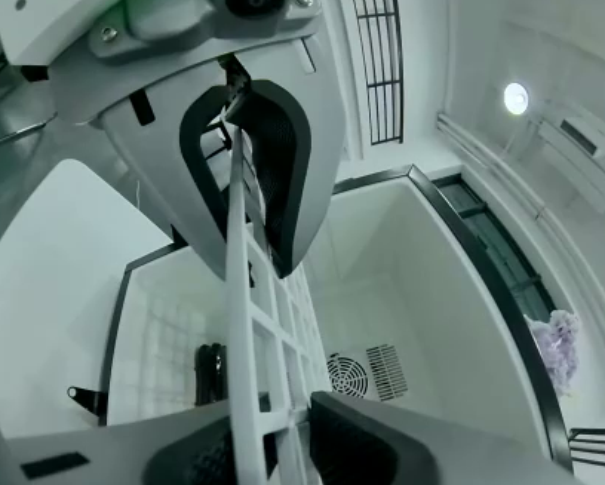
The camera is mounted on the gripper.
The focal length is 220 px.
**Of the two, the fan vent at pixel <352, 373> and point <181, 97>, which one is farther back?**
the fan vent at pixel <352, 373>

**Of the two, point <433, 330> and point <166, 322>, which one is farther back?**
point <166, 322>

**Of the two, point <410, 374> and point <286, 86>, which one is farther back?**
point <410, 374>

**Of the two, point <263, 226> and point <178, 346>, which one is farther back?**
point <178, 346>

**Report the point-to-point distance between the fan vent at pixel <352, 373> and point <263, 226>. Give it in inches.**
12.0 in

